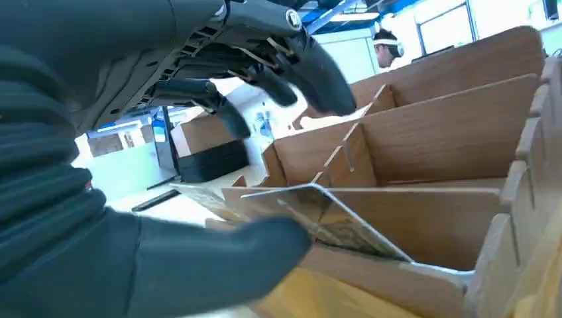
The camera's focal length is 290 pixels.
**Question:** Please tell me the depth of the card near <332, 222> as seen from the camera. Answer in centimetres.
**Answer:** 9.8 cm

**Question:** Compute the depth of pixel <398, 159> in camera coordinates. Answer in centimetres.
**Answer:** 20.2 cm

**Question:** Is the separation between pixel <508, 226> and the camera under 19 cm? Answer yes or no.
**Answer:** Yes

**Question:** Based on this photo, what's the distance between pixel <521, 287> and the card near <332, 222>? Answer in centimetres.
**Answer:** 6.3 cm

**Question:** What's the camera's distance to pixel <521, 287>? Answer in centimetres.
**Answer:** 9.1 cm

